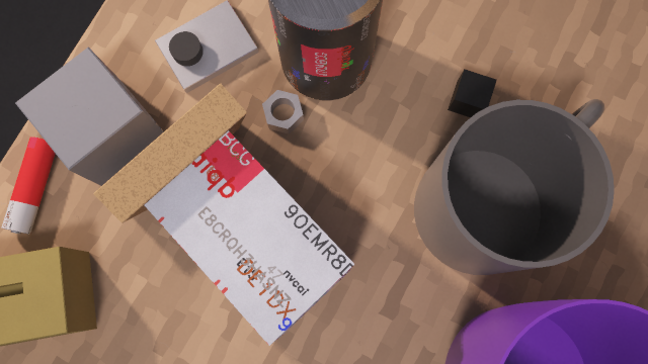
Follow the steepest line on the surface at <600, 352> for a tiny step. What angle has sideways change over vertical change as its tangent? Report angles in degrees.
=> 4 deg
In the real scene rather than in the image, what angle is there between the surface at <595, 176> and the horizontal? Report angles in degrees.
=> 90 deg
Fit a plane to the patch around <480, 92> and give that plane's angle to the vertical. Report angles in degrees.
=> 90 deg
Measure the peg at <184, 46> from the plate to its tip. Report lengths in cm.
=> 1.0cm
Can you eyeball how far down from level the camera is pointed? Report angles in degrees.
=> 79 deg
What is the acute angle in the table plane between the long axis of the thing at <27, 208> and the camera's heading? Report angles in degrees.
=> 15 deg
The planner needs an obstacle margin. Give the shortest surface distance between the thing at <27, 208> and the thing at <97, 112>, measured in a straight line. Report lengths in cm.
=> 0.5cm
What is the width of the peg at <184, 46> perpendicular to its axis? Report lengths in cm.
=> 2.2cm
